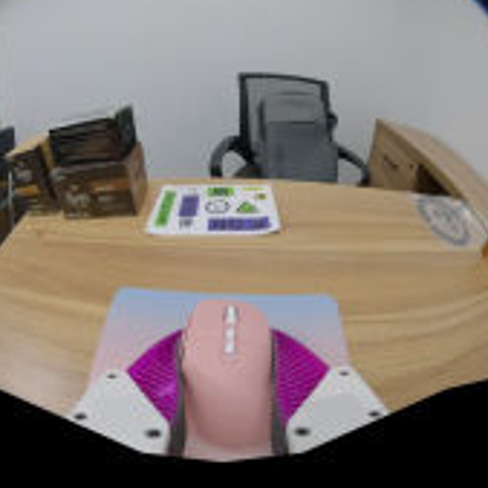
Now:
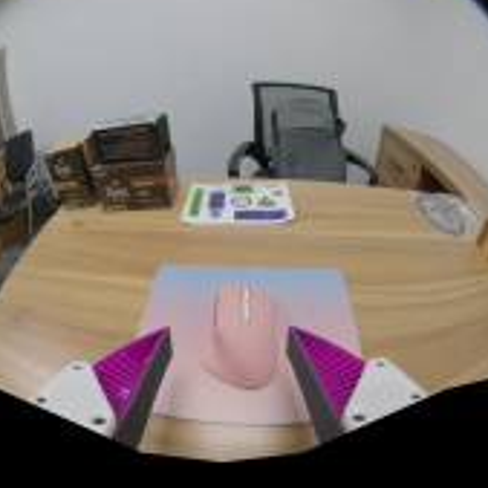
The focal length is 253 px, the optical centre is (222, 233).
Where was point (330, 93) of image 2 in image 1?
[321, 85]
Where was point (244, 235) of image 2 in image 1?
[218, 250]
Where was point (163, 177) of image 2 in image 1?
[125, 180]
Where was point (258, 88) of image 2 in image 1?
[244, 79]
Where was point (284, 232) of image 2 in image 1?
[266, 246]
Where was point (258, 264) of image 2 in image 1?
[233, 288]
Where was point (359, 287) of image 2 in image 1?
[356, 317]
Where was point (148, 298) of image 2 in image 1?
[103, 330]
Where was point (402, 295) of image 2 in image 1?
[405, 325]
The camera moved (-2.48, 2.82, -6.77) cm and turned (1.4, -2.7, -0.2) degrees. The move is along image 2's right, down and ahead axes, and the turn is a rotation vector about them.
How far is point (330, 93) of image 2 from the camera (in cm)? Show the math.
In image 1: (321, 85)
Lens distortion: too large to triangulate
Depth ≈ 102.2 cm
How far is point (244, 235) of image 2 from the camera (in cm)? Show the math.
In image 1: (218, 250)
Lens distortion: small
Corrected for the turn = (218, 250) rotated by (-1.4, 2.7, 0.2) degrees = (230, 256)
Shift in y = 256 - 235 = 21 px
Pixels from centre = 256 - 233 = 23 px
Depth = (focal length × move down - pixels from centre × move ahead) / shift = (253 × 2.82 - 23 × (-6.77)) / 21 = (713.46 - (-155.71)) / 21 = 869.17 / 21 = 41.4 cm
